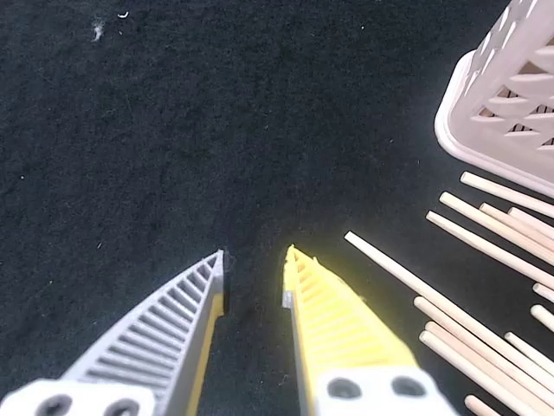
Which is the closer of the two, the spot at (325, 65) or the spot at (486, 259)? The spot at (486, 259).
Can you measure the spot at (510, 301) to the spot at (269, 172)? About 12.9cm.
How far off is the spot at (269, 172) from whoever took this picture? About 20.4cm.
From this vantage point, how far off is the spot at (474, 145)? About 19.3cm.
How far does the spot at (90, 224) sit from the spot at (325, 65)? About 15.2cm.
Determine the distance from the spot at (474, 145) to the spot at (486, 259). About 5.5cm.
